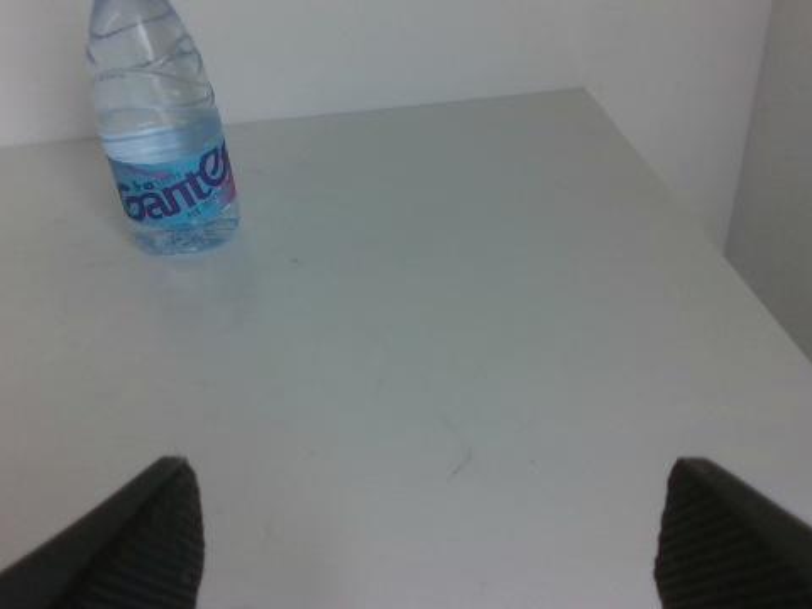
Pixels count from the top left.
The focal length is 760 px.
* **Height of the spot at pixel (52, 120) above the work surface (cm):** 2
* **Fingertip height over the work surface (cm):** 13
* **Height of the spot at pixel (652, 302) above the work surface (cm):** 0
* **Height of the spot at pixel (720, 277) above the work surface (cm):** 0
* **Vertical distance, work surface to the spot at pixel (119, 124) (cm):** 9
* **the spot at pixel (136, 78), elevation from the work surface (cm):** 11
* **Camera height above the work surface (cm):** 23
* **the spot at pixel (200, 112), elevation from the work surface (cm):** 8
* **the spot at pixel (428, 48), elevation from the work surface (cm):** 5
